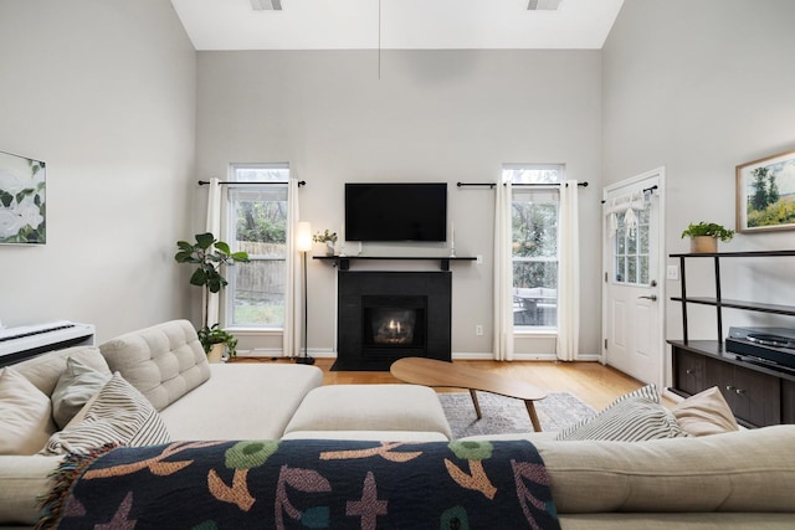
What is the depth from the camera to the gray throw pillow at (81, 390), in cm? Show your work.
Edges: (90, 364), (60, 430)
True size parallel to the image plane: about 27.0 cm
Size in pixels = sqrt((90 - 60)^2 + (430 - 364)^2) = 72 px
Focal length: about 330 px
Depth = focal length * true size / size in pixels = 330 * 27.0 / 72 = 123.8 cm
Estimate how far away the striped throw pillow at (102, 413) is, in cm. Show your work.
Edges: (48, 439), (170, 439)
True size parallel to the image plane: about 35.7 cm
Size in pixels = 170 - 48 = 122 px
Depth = focal length * true size / size in pixels = 330 * 35.7 / 122 = 96.6 cm
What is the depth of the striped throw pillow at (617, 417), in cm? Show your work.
Edges: (555, 437), (678, 424)
True size parallel to the image plane: about 35.3 cm
Size in pixels = sqrt((678 - 555)^2 + (437 - 424)^2) = 124 px
Depth = focal length * true size / size in pixels = 330 * 35.3 / 124 = 93.9 cm
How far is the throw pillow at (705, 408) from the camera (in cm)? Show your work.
Edges: (679, 426), (729, 406)
True size parallel to the image plane: about 15.1 cm
Size in pixels = sqrt((729 - 679)^2 + (426 - 406)^2) = 54 px
Depth = focal length * true size / size in pixels = 330 * 15.1 / 54 = 92.3 cm
